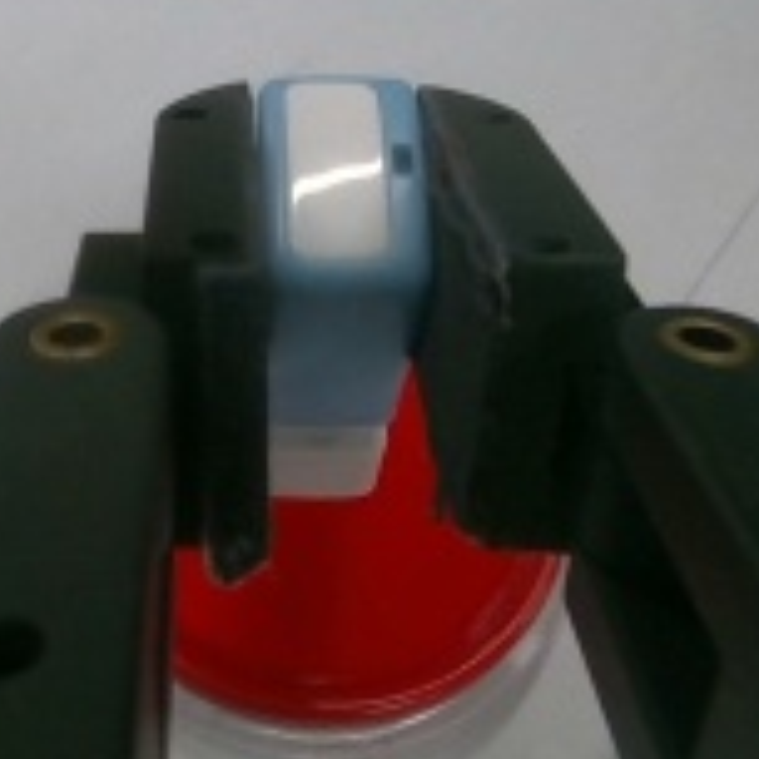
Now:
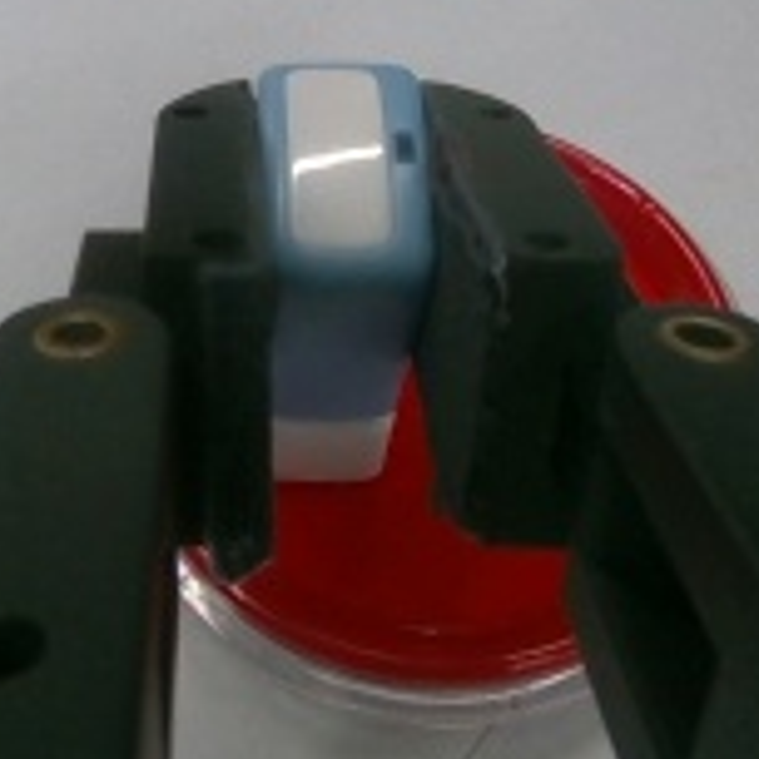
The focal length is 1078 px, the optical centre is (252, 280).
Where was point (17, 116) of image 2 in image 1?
out of view
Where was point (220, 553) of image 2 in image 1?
on the gripper
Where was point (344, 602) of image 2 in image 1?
[244, 655]
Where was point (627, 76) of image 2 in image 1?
hidden
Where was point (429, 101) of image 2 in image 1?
on the gripper
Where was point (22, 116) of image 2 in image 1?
out of view
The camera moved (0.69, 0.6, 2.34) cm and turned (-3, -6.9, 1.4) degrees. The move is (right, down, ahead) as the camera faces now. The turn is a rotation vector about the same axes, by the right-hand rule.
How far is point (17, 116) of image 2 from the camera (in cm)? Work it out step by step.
In image 1: out of view, so can't triangulate
Depth by eye: about 17.2 cm
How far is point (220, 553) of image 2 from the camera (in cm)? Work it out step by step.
In image 1: it moves with the camera, so can't triangulate
Depth by eye: about 9.3 cm
